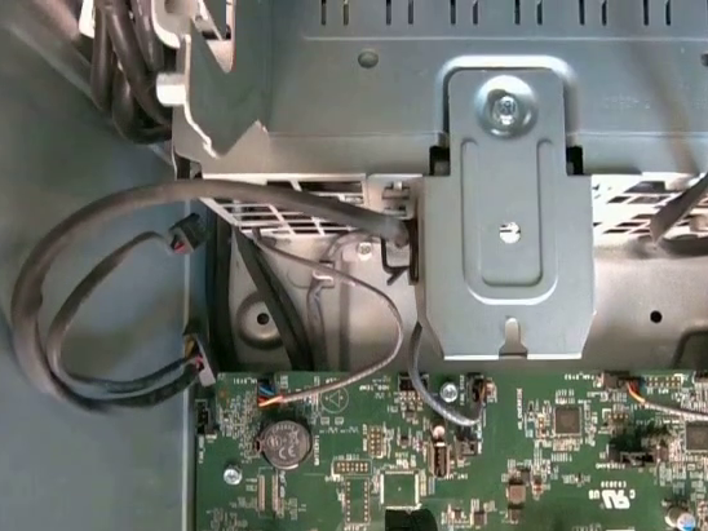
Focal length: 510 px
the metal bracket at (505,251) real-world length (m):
0.081
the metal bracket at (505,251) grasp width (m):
0.049
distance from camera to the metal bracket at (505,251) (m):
0.144
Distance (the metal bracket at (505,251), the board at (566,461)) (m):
0.123
